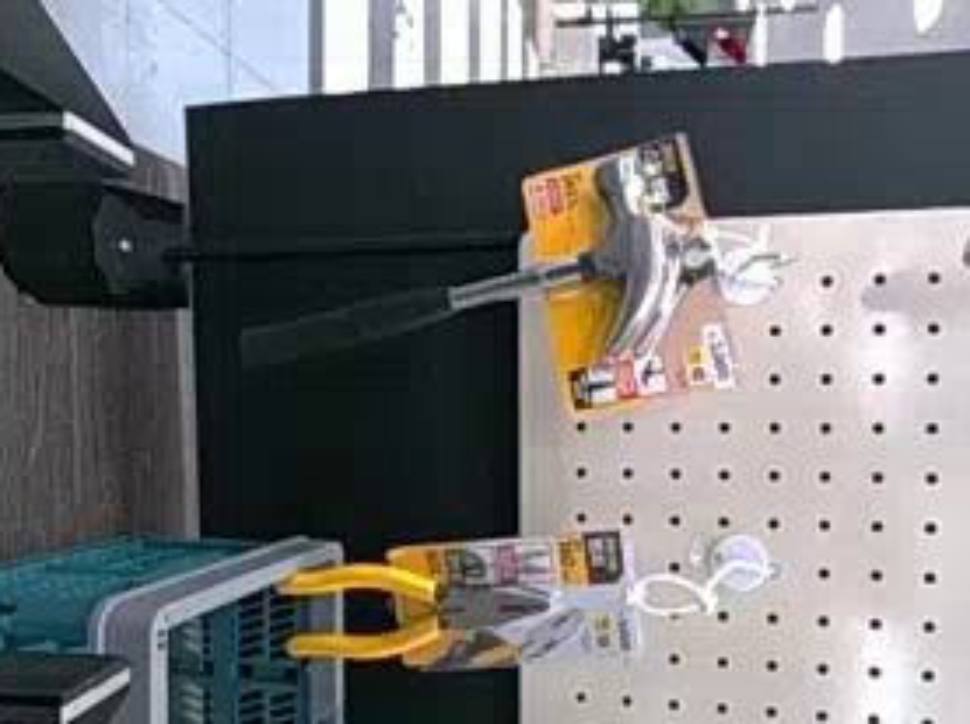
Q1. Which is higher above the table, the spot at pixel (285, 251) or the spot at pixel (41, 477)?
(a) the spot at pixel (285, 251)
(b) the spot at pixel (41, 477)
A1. a

